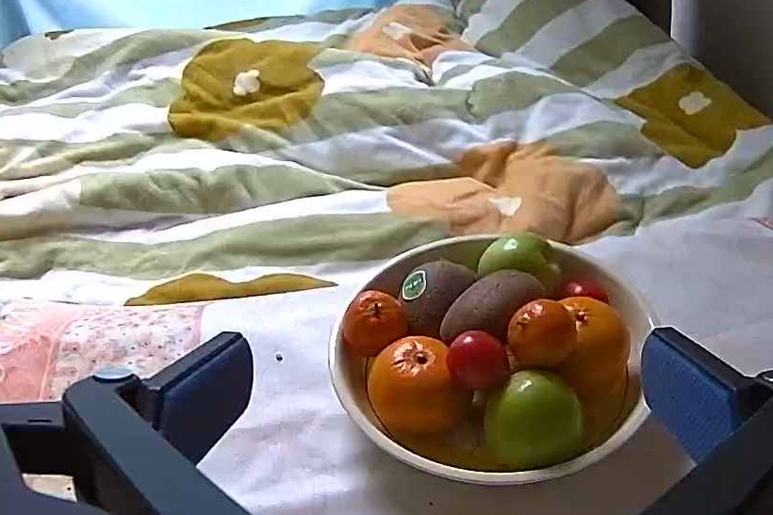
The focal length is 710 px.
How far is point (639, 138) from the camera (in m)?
0.947
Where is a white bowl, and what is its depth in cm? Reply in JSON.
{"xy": [350, 367], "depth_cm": 39.9}
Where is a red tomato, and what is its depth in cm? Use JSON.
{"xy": [475, 359], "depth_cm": 35.6}
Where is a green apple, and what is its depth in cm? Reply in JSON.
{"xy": [533, 418], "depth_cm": 33.7}
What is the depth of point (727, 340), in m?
0.437
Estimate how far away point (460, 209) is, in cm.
83.5
